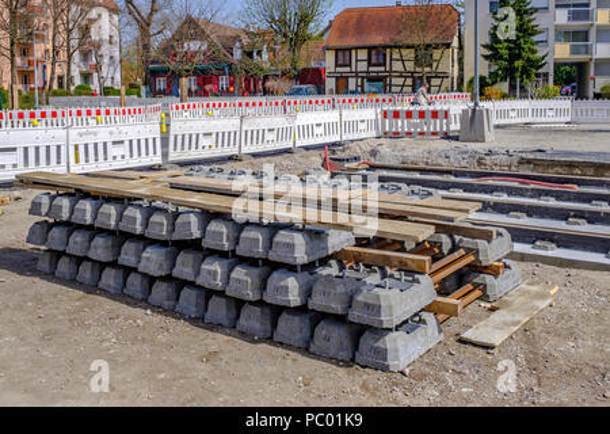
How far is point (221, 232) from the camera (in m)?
6.176
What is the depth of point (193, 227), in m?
6.445
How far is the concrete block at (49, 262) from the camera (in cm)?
827.3
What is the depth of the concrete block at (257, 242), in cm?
592.6
